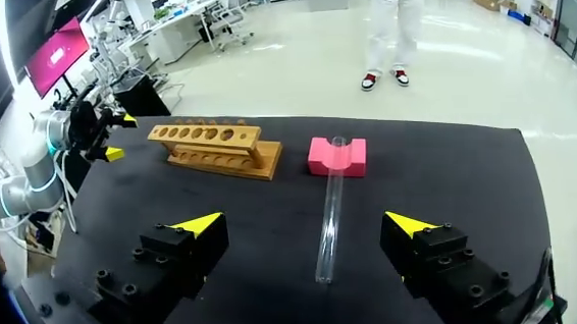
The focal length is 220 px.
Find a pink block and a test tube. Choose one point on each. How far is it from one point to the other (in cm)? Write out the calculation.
Pink block: pixel (351, 160), depth ≈ 28.5 cm
Test tube: pixel (335, 177), depth ≈ 30.5 cm
Offset in the image plane ≈ 3.2 cm
Depth offset = 30.5 − 28.5 = 2.0 cm
Distance = √(offset in the image plane² + depth offset²) = √(3.2² + 2.0²) = 3.8 cm
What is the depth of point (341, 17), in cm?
293.1
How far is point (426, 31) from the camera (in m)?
2.31
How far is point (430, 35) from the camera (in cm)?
221.9
